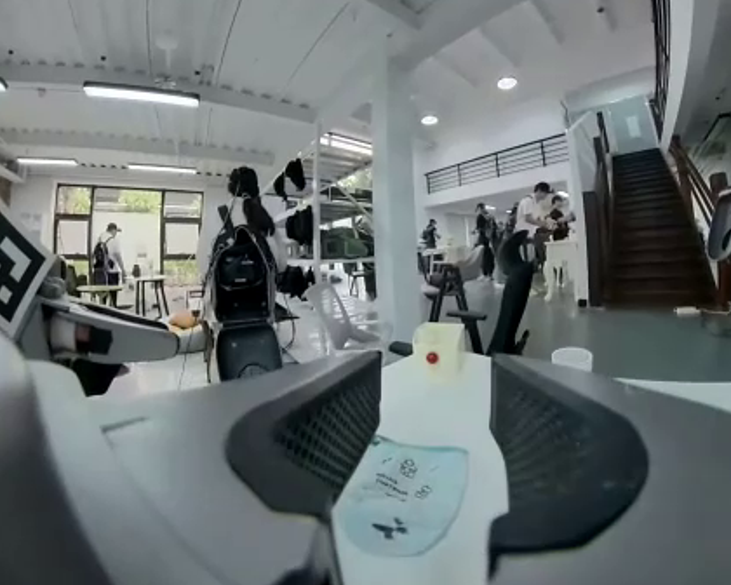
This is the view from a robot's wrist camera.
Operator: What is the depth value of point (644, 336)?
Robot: approx. 1.33 m
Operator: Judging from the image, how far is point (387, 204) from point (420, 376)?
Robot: approx. 1.35 m
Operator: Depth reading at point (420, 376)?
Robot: approx. 0.65 m
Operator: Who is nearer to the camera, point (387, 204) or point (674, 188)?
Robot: point (387, 204)
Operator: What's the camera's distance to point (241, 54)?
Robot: approx. 1.71 m
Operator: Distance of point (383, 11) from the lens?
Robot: approx. 1.08 m
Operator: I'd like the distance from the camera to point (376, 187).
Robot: approx. 1.81 m
